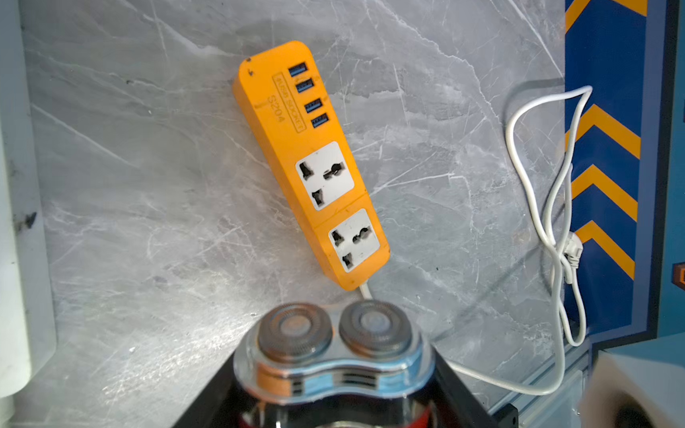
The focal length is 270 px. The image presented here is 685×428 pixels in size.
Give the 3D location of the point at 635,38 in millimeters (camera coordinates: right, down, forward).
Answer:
(380, -213, 350)

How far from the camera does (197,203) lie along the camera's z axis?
173 mm

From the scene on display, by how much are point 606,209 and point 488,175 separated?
10.41 inches

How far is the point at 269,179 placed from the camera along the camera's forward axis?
0.631 ft

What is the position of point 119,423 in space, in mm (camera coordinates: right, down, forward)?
(-141, 124, 169)

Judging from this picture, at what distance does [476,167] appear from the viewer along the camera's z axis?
295 mm

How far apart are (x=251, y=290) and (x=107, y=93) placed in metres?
0.143

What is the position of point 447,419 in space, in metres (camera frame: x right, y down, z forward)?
(0.029, 0.052, 0.075)

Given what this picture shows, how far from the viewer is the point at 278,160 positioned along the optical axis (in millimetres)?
164

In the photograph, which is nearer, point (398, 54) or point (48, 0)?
point (48, 0)

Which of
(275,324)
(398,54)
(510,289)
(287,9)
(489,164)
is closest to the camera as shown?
(275,324)

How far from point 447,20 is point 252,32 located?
187mm

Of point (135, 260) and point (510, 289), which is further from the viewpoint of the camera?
point (510, 289)

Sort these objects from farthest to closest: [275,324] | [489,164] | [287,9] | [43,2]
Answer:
[489,164] > [287,9] > [43,2] > [275,324]

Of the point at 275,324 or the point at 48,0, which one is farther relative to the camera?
the point at 48,0

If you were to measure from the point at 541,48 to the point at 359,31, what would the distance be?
0.847 ft

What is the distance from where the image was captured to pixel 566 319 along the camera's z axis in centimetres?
41.9

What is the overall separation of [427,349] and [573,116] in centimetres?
44.7

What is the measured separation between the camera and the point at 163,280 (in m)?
0.170

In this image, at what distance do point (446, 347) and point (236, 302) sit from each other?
0.239 m

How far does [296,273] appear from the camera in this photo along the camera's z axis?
0.693 feet

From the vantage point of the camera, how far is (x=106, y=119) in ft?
0.481

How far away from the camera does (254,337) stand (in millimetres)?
74
